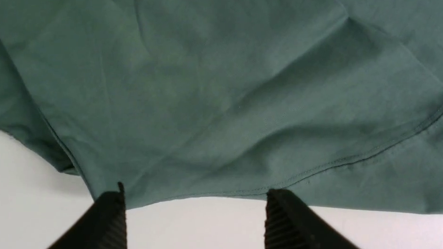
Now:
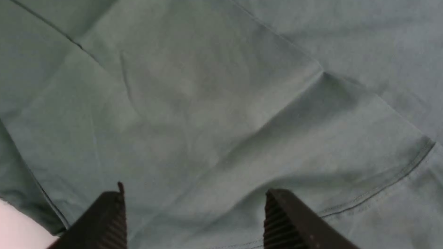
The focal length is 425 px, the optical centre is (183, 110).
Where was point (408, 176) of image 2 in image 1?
[426, 130]
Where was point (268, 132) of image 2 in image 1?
[284, 78]
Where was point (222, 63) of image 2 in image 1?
[240, 3]
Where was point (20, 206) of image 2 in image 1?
[27, 141]
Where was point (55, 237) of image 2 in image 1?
[62, 174]
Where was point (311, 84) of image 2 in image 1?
[334, 30]
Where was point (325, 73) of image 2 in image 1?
[349, 19]
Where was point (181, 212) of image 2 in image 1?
[190, 155]
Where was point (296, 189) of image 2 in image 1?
[309, 138]
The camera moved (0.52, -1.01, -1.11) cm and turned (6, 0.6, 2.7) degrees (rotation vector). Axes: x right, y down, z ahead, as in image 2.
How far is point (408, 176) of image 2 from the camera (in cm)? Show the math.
In image 1: (426, 130)
Lens distortion: small
Without the rotation = (426, 130) rotated by (-6, -0.6, -2.7) degrees = (424, 163)
Shift in x = 424 - 408 = 16 px
Pixels from centre = 424 - 183 = 241 px
Depth = (focal length · move right - pixels from centre · move ahead) / shift = (425 · 0.52 - 241 · (-1.11)) / 16 = (221 - (-267.51)) / 16 = 488.51 / 16 = 30.5 cm
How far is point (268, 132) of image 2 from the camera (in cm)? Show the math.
In image 1: (284, 78)
Lens distortion: small
Without the rotation = (284, 78) rotated by (-6, -0.6, -2.7) degrees = (278, 118)
Shift in y = 118 - 132 = -14 px
Pixels from centre = 118 - 110 = 8 px
Depth = (focal length · move down - pixels from centre · move ahead) / shift = (425 · (-1.01) - 8 · (-1.11)) / (-14) = (-429.25 - (-8.88)) / (-14) = -420.37 / (-14) = 30.0 cm
